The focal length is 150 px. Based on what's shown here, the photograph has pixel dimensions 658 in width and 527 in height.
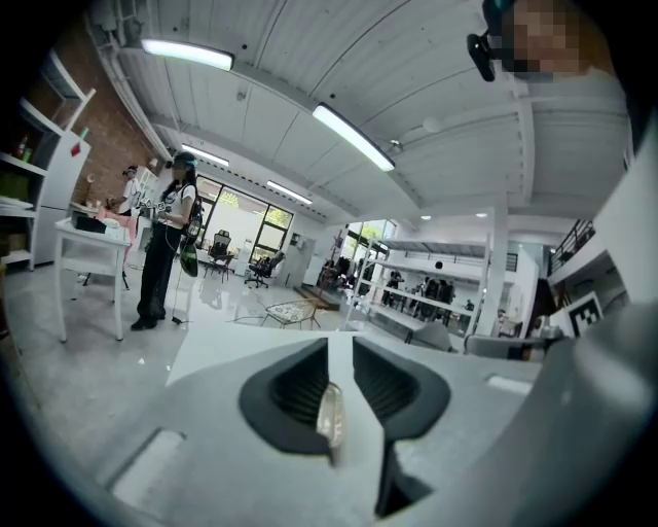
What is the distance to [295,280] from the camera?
4.981 m

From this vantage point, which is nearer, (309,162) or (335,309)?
(309,162)

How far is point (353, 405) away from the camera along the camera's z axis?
291 millimetres

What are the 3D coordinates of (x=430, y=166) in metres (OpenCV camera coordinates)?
(1.434, -1.451, 1.902)

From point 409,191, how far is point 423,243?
1.043 m

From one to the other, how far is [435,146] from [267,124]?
2.488 metres

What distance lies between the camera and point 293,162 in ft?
9.260

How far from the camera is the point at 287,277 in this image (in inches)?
190.17

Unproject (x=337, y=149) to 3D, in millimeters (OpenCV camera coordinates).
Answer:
(49, -1848, 2218)

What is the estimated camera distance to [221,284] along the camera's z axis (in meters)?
2.936

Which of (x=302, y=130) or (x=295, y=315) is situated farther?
(x=302, y=130)

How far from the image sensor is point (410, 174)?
2.249 metres

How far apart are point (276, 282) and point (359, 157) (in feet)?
13.233

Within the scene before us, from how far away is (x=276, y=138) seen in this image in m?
2.186

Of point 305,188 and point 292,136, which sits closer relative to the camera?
point 292,136

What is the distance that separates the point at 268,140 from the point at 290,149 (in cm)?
43.3

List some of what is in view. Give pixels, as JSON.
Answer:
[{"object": "container", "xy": [329, 415]}]

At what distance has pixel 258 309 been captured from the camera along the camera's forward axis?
8.527 feet
